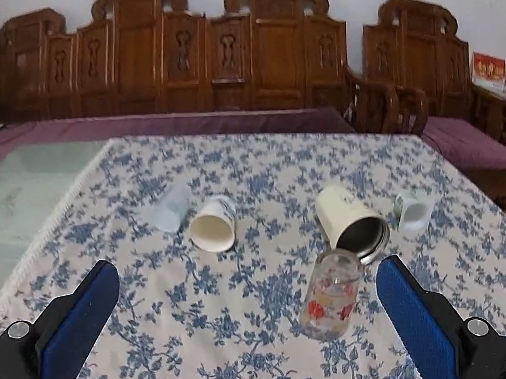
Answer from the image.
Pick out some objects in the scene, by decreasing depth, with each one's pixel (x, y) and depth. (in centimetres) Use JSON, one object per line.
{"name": "white paper cup", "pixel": [413, 211], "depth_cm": 52.3}
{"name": "white paper cup", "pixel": [212, 229], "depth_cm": 48.7}
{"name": "white paper cup", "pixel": [347, 223], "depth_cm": 43.4}
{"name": "clear glass jar", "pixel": [331, 299], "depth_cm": 31.6}

